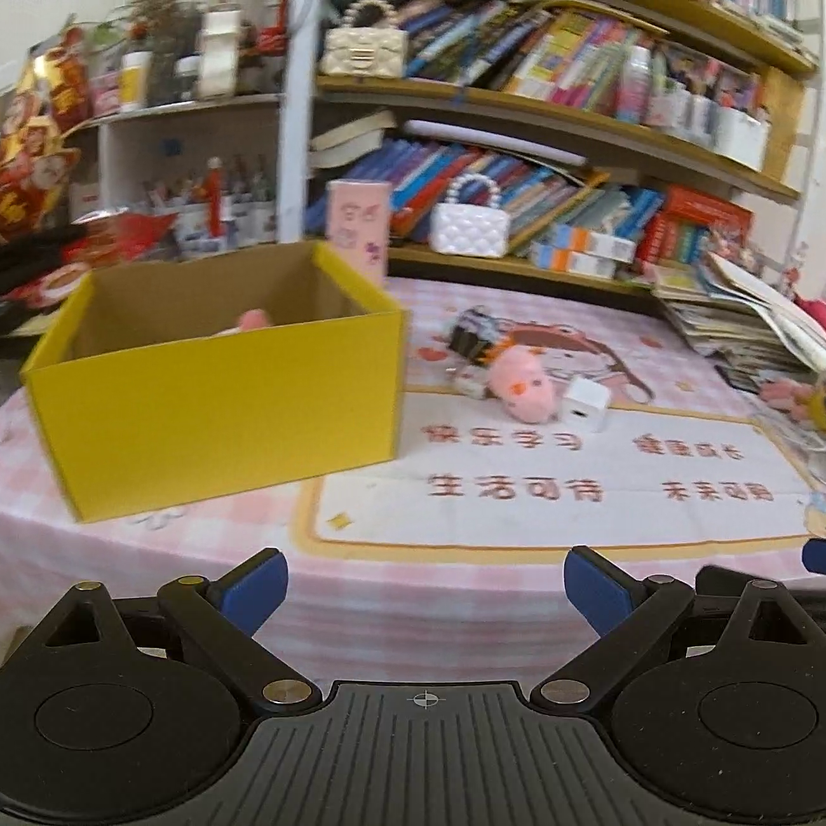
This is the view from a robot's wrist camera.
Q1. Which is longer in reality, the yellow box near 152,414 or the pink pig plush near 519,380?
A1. The yellow box.

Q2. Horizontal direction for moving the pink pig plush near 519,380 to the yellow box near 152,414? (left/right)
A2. Left.

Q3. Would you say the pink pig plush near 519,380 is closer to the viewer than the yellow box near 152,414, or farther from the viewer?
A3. Farther.

